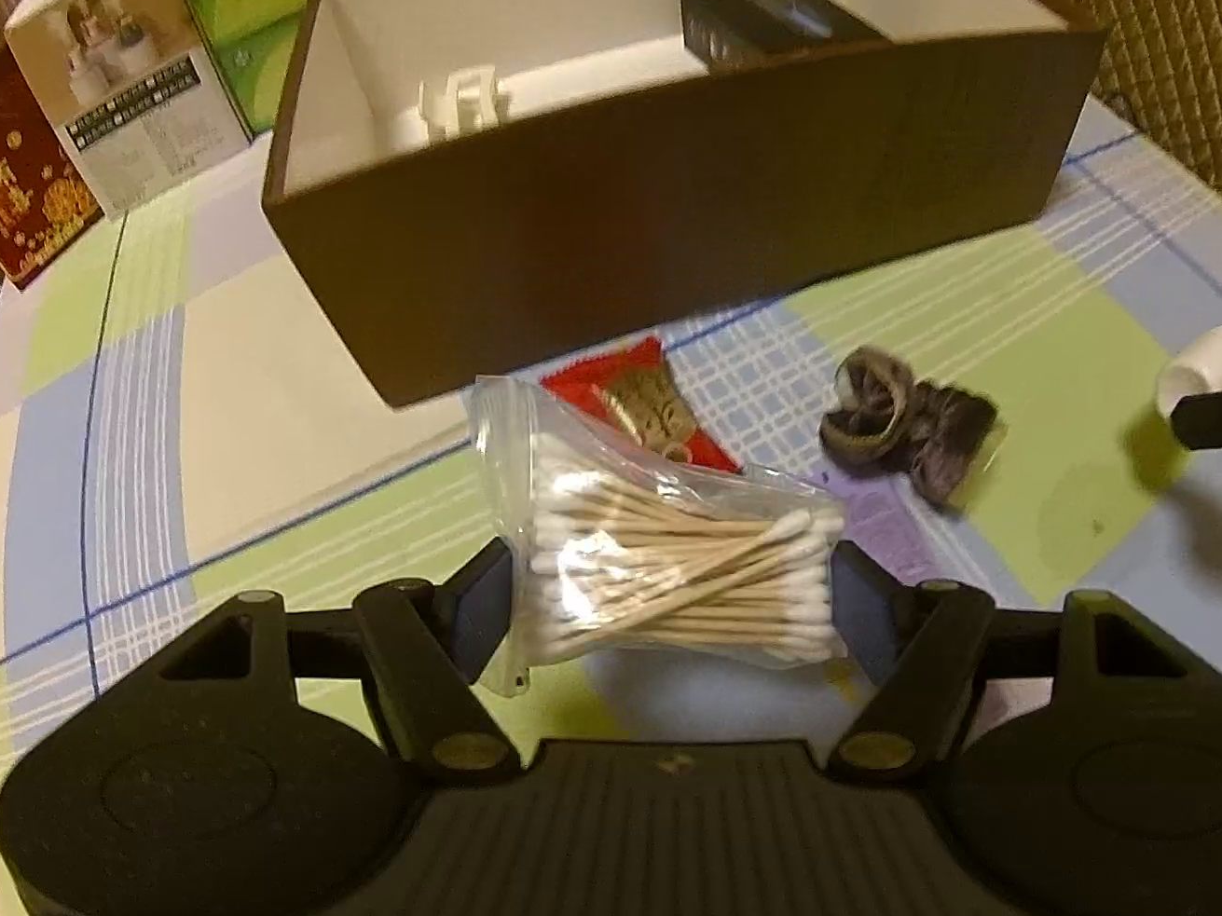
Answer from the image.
The side of the image the white clip must move toward to reach the red packet is the right.
Seen from the camera, the offset of the brown open box at (689, 228) from the dark scrunchie at (903, 426) is 7.1 cm to the left, 7.4 cm up and 3.7 cm forward.
In the frame, the black box at (772, 20) relative to the white clip is on the right.
The way the brown open box at (689, 228) must go, vertically in the frame, to land at the red packet is down.
Pushing the white clip to the dark scrunchie moves it, in depth from the camera, closer
the dark scrunchie is the destination; in depth from the camera, the black box at (772, 20) goes closer
